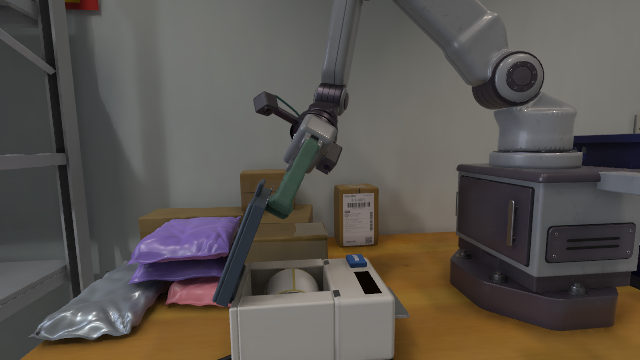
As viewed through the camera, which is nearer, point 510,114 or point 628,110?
point 510,114

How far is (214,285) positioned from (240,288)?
0.530 feet

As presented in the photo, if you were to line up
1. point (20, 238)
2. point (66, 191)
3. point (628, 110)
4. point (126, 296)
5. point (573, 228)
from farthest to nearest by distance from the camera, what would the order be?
point (628, 110)
point (20, 238)
point (66, 191)
point (126, 296)
point (573, 228)

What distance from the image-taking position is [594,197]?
1.297 ft

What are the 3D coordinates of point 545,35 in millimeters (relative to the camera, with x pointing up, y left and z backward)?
(406, -634, -827)

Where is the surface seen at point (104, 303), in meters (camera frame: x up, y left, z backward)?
(-0.180, 0.314, -0.429)

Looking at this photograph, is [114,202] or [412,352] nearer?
[412,352]

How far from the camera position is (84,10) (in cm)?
70.2

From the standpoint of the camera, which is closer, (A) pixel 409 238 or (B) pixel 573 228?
(B) pixel 573 228

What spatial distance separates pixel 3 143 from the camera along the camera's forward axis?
716 mm

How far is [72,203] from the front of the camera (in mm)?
664

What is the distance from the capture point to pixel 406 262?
640 mm

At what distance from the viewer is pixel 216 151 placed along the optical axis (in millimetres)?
770

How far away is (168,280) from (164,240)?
0.07 m

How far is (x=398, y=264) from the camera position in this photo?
0.63m

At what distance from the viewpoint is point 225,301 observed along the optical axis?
30.3 centimetres

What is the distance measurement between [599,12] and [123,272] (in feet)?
4.43

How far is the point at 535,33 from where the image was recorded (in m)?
0.82

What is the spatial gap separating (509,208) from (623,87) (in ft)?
2.71

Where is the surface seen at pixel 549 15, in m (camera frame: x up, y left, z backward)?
(0.460, -0.641, -0.822)

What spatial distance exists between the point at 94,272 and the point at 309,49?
2.663ft

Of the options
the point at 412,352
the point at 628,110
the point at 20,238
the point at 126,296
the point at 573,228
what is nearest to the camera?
the point at 412,352

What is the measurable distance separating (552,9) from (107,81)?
3.933 ft
